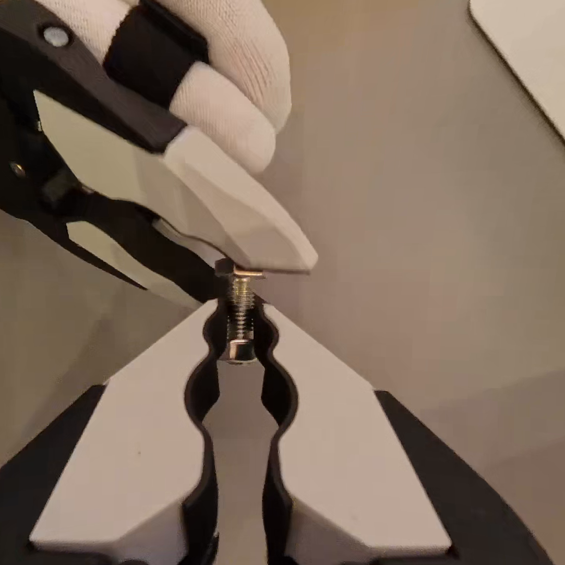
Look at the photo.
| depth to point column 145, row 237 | 166mm |
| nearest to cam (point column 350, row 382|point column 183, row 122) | Point column 350, row 382 |
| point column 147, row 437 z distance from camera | 75mm |
